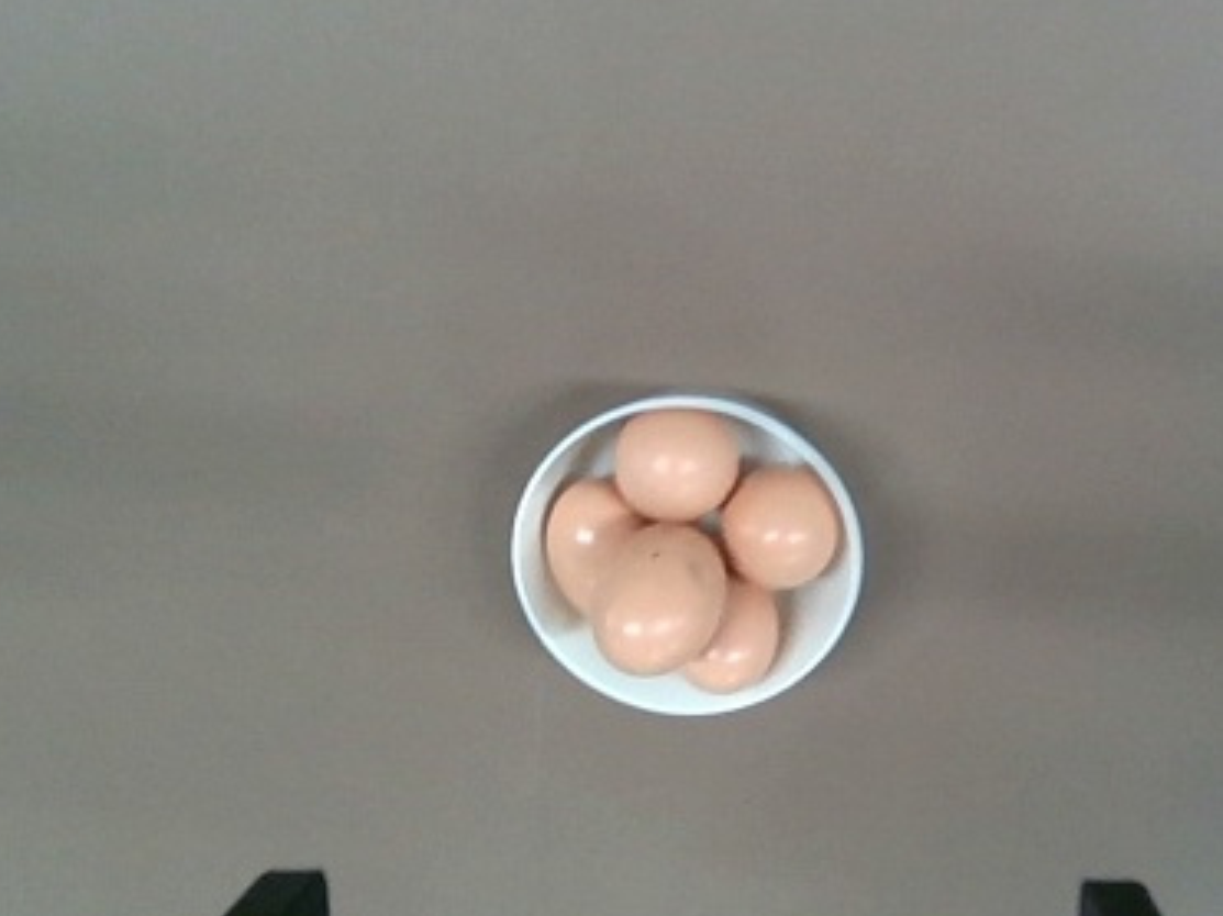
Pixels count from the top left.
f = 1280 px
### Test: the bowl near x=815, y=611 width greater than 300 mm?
no

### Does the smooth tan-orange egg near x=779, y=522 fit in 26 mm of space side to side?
no

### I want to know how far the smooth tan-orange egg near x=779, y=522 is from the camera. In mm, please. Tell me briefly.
Around 426 mm.

